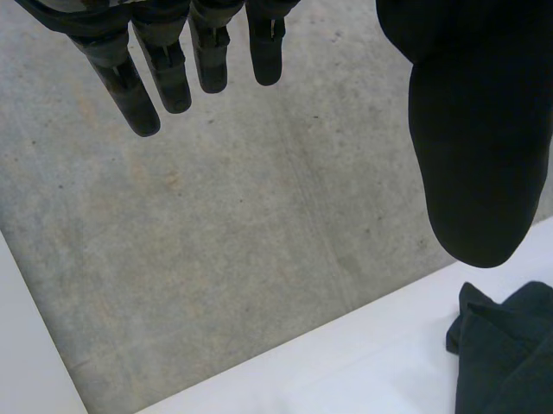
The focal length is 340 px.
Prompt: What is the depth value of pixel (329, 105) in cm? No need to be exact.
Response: Approximately 72 cm.

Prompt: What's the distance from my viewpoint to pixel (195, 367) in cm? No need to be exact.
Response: I'd estimate 70 cm.

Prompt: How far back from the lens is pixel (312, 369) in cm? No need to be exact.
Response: 62 cm.

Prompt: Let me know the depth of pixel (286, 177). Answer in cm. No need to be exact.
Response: It's roughly 71 cm from the lens.

